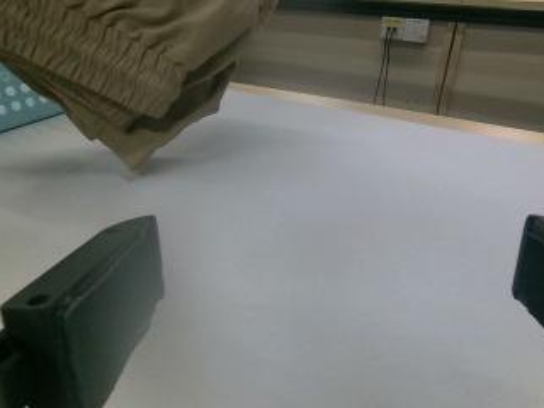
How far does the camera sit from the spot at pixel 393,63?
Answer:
55.2 inches
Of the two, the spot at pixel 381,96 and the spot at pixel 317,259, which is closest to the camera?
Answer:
the spot at pixel 317,259
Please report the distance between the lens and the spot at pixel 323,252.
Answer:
9.0 inches
